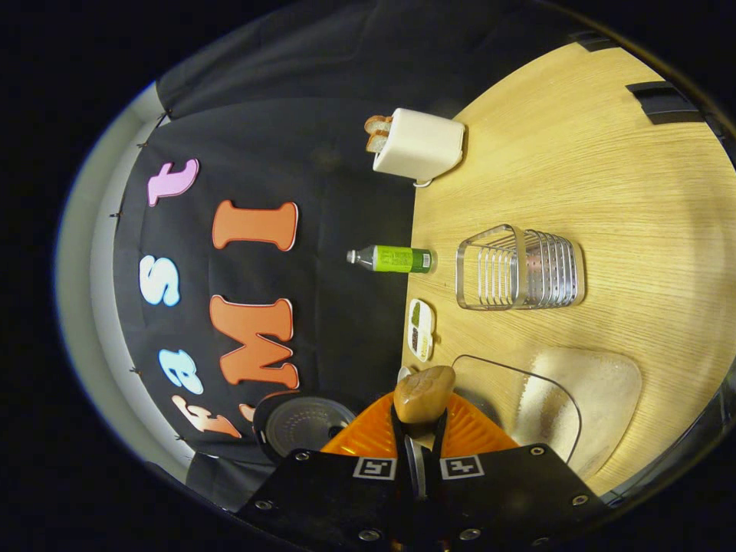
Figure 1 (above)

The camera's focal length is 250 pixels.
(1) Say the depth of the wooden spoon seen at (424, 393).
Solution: About 98 mm
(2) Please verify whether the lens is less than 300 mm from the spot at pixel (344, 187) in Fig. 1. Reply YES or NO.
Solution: NO
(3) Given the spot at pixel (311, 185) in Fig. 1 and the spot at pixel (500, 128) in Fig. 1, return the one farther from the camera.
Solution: The spot at pixel (311, 185) in Fig. 1
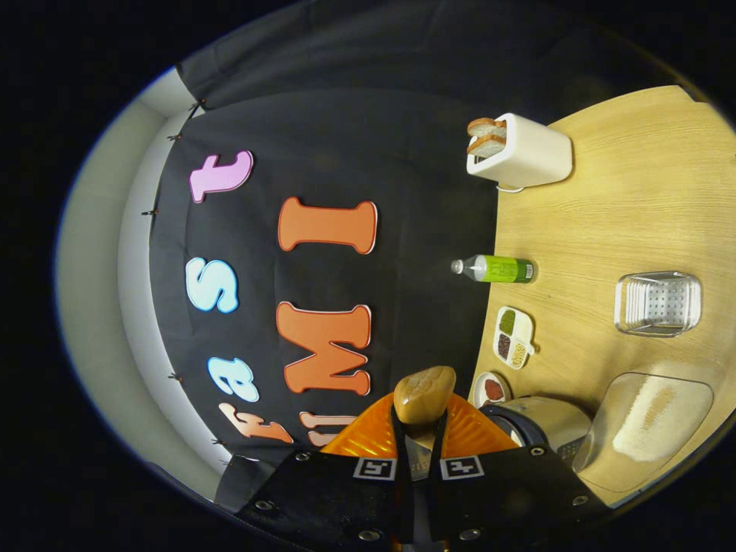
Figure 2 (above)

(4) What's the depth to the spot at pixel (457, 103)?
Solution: About 604 mm
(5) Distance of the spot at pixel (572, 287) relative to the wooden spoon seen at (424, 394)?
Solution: About 472 mm
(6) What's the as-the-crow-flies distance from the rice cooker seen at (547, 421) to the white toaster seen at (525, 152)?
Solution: About 506 mm
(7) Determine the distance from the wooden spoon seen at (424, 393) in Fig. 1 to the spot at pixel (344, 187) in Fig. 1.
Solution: About 768 mm
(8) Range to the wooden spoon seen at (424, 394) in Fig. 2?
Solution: About 98 mm
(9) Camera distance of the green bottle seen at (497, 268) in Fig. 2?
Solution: About 464 mm
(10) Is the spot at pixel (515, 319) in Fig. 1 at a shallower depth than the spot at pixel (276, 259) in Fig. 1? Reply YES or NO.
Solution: YES
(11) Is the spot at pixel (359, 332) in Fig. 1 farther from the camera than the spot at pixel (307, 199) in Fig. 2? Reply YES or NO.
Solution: YES
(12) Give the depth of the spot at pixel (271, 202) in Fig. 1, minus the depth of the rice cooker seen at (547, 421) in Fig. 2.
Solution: 491 mm
